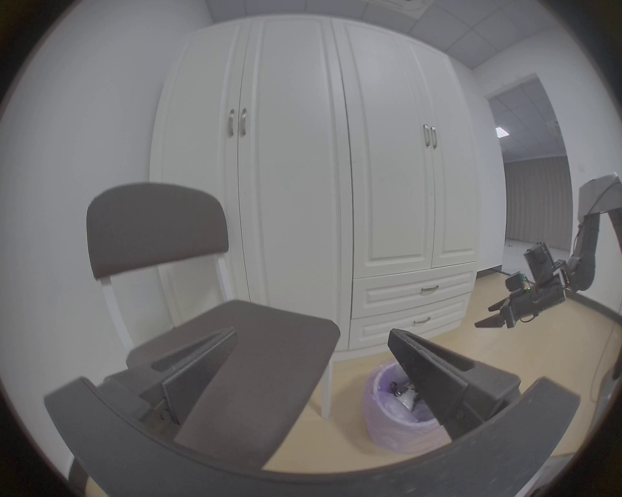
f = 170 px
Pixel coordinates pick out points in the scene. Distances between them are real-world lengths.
The direct distance between the spot at column 327, row 292 and the spot at column 339, row 109 works out to 70.5 cm.
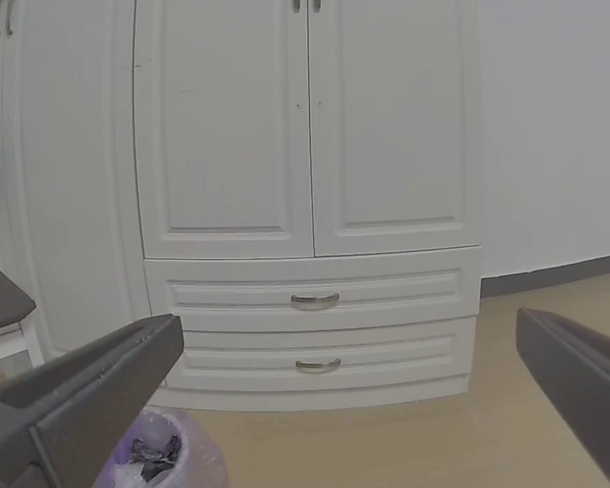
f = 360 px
The direct distance between the spot at column 585, row 144 and the spot at column 69, row 40 works out to 187.4 cm.
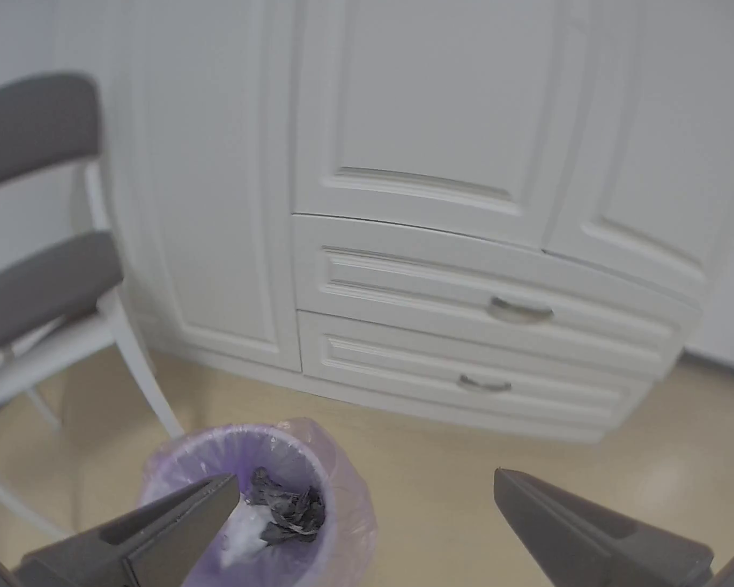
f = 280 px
The direct distance between the spot at column 176, row 175 and the spot at column 394, row 206 works out to 41.7 cm.
